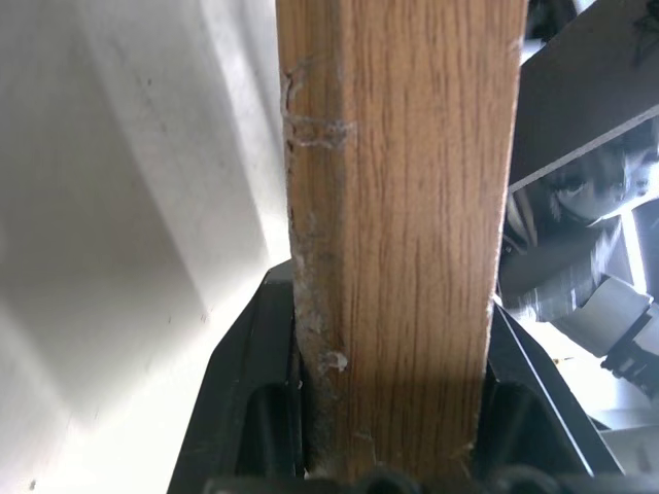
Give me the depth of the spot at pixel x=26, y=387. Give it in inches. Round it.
3in.
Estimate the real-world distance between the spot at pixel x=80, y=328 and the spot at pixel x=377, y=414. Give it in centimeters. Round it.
My estimate is 8cm.
